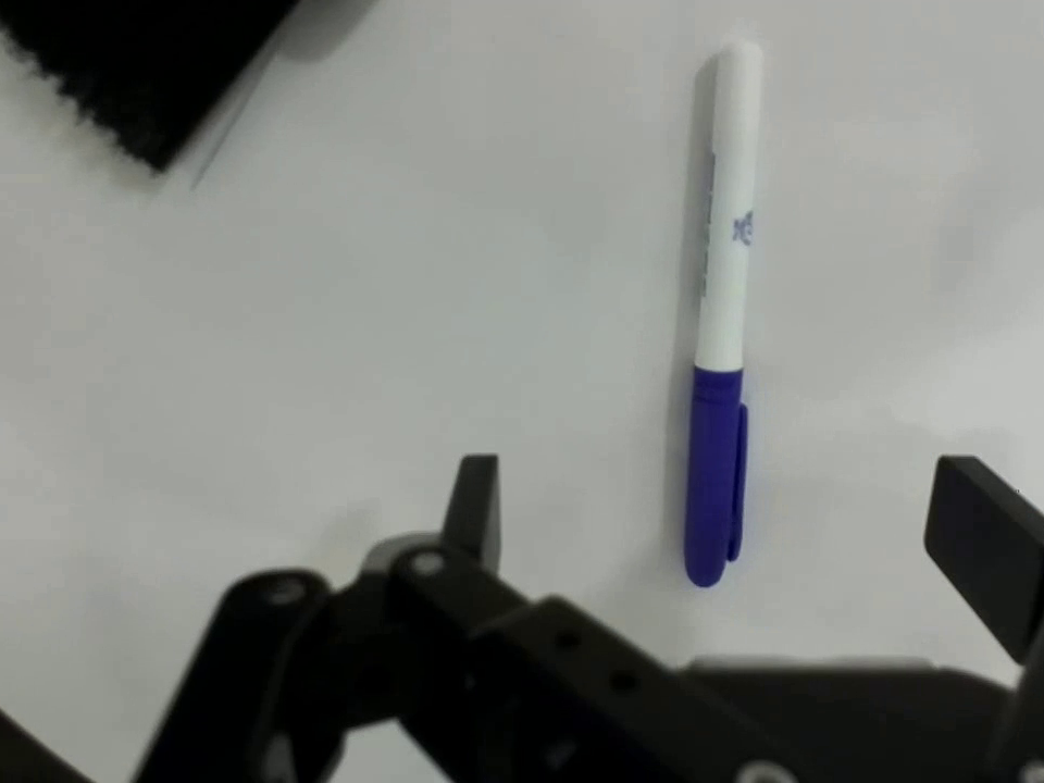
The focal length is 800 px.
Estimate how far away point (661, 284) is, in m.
0.204
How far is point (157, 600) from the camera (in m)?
0.230
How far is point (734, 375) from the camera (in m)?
0.205
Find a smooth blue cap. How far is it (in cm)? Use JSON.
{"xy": [710, 521], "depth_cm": 21.9}
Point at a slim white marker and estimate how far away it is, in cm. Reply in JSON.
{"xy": [730, 238], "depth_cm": 19.6}
